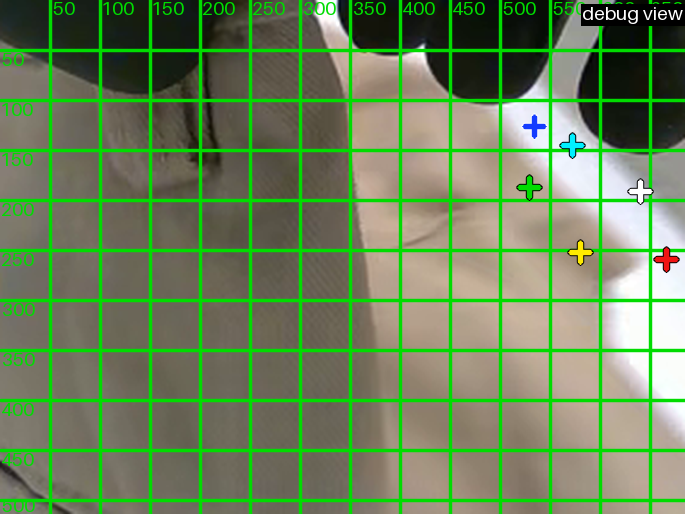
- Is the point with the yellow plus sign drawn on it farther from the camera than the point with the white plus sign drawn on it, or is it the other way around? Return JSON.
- {"value": "point with the white plus sign drawn on it"}
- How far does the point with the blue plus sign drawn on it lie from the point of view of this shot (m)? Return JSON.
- {"value_m": 0.740}
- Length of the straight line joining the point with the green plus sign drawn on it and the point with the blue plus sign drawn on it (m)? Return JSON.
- {"value_m": 0.273}
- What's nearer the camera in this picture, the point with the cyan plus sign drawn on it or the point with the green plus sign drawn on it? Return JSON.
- {"value": "point with the green plus sign drawn on it"}
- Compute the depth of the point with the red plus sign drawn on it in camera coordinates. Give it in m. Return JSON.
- {"value_m": 0.672}
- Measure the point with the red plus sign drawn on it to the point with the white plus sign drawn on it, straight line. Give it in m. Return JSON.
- {"value_m": 0.104}
